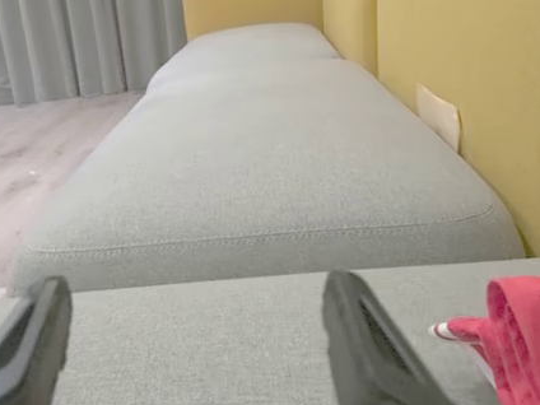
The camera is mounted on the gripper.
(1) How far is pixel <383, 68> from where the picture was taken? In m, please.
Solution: 1.53
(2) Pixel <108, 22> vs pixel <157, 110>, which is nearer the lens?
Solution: pixel <157, 110>
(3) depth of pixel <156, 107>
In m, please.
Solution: 1.24
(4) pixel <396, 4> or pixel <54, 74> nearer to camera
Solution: pixel <396, 4>
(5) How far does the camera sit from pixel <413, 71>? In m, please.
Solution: 1.23
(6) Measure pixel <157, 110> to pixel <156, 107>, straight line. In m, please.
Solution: 0.05
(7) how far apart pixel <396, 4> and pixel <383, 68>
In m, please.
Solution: 0.19
